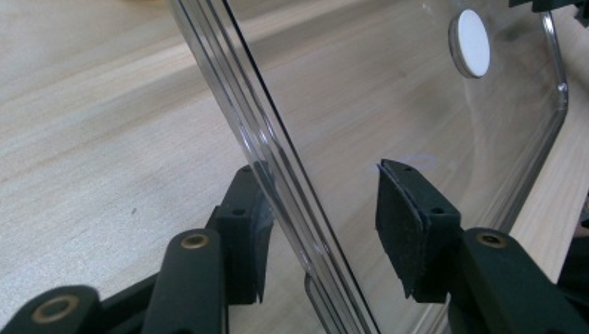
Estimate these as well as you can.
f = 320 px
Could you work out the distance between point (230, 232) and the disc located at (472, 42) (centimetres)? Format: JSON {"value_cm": 26.0}
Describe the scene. Two black gripper fingers are positioned on either side of the edge of a clear, transparent object. A small pale round disc is visible toward the upper right. Everything is above a light surface with a wood-grain look.
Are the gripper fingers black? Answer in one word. Yes
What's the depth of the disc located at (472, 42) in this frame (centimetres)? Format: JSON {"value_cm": 25.0}
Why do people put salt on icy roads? Salt lowers the freezing point of water, which helps the ice melt.
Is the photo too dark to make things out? No, the lighting is bright enough to see the objects and the surface clearly.
